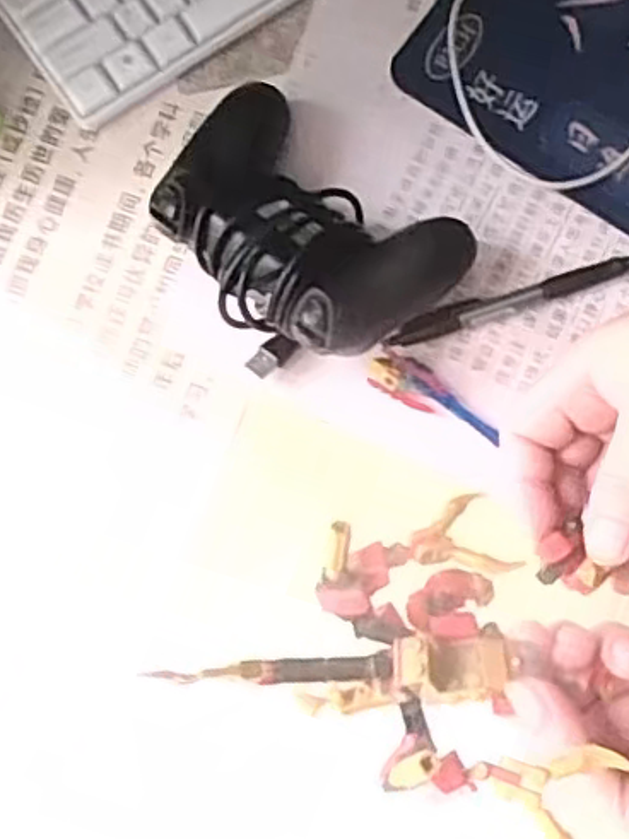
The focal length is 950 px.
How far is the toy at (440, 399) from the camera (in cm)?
47.6
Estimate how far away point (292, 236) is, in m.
0.43
